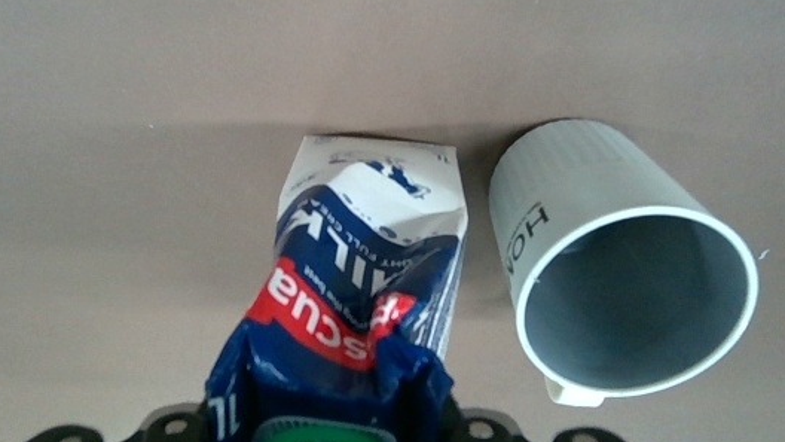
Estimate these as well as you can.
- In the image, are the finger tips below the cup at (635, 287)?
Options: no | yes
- yes
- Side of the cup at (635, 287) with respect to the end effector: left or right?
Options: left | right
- right
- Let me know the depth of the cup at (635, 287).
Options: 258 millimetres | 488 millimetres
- 258 millimetres
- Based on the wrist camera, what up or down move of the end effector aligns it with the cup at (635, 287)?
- 7 millimetres up
